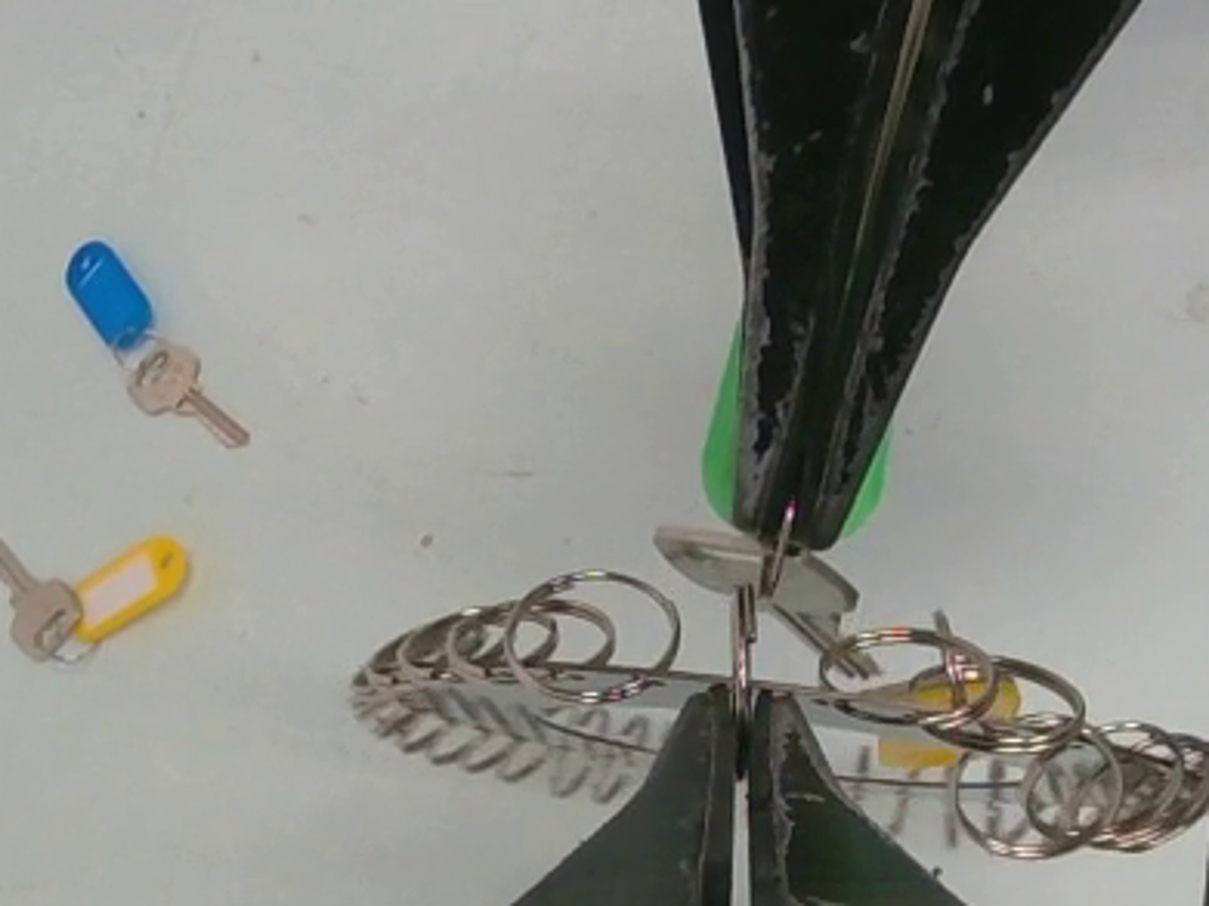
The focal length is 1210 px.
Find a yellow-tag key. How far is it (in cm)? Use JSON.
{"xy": [149, 570], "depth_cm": 39.2}
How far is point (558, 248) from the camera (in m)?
0.413
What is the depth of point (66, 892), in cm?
37.5
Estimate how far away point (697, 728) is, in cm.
13.2
